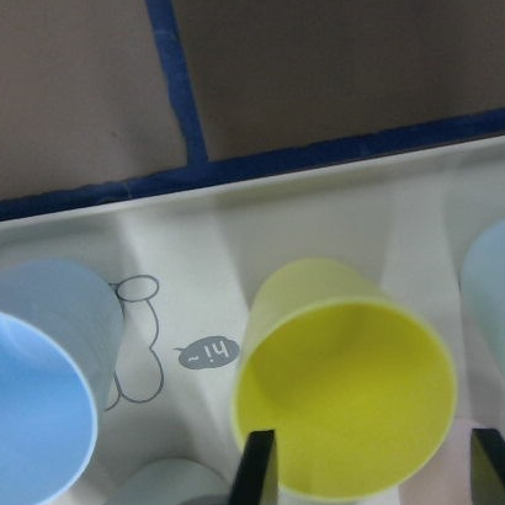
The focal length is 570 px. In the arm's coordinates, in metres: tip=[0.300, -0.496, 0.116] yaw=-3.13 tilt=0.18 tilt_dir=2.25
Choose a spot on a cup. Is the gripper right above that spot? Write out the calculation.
Cup: pixel (14, 446)
Going straight down, the gripper lands at: (334, 334)
Offset right in the image ~ -0.121 m
Offset up in the image ~ -0.019 m
Image right, in the arm's axes = (cos(yaw), sin(yaw)) = (cos(-3.13), sin(-3.13)) = (-1.000, -0.012)
Image up, in the arm's axes = (-sin(yaw), cos(yaw)) = (0.012, -1.000)
Move = offset right * image right + offset up * image up = -0.121 * (-1.000, -0.012) + (-0.019) * (0.012, -1.000) = (0.121, 0.020) m
Target = tip + move = (0.300, -0.496) + (0.121, 0.020) = (0.421, -0.476) m
Distance to move = sqrt(0.121**2 + 0.020**2) = 0.123 m
Lined up (within 0.02 m)? 0.123 >= 0.02, so no
